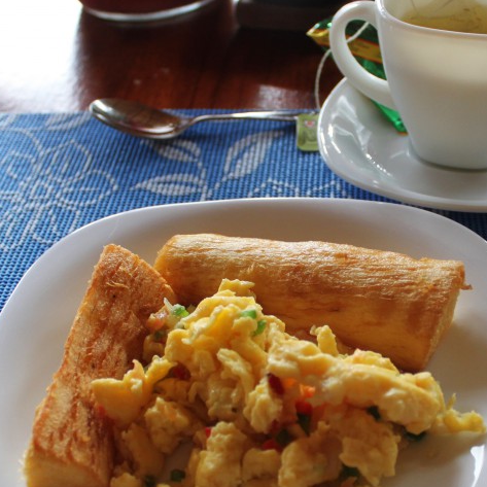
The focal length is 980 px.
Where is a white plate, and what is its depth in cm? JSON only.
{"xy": [468, 190], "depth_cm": 47.2}
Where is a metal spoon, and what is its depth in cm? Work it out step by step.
Position in the image: (167, 120)
Edges: (93, 114), (296, 118)
Apparent span = sqrt((296 - 93)^2 + (118 - 114)^2) = 203 px
True span: about 11.6 cm
Distance from the camera = focal length * true span / apparent span = 980 * 11.6 / 203 = 56.0 cm
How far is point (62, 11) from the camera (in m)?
0.707
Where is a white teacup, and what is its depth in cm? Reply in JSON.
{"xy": [459, 67], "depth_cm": 44.8}
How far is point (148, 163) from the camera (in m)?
0.548
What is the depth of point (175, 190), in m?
0.527
